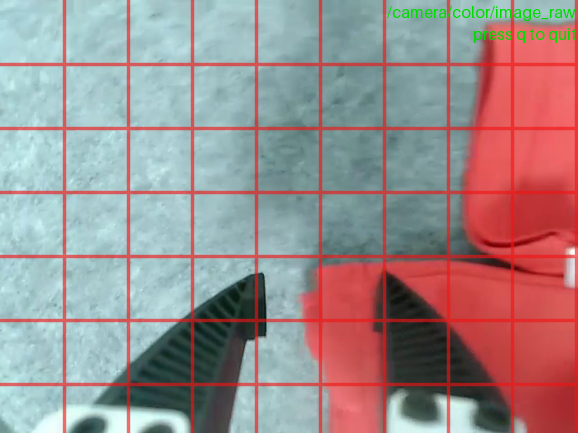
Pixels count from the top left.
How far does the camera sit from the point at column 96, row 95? Approximately 165 millimeters
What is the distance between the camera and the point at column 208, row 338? Approximately 101 millimeters
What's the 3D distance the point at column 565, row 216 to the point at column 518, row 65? Approximately 53 millimeters
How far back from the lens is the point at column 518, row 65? Approximately 133 millimeters
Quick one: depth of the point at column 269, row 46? Approximately 152 millimeters
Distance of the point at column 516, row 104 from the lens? Approximately 136 millimeters
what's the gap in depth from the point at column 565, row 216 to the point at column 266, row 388 Approximately 26 millimeters
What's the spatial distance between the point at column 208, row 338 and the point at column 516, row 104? Approximately 122 millimeters
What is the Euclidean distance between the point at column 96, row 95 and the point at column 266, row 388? Approximately 136 millimeters
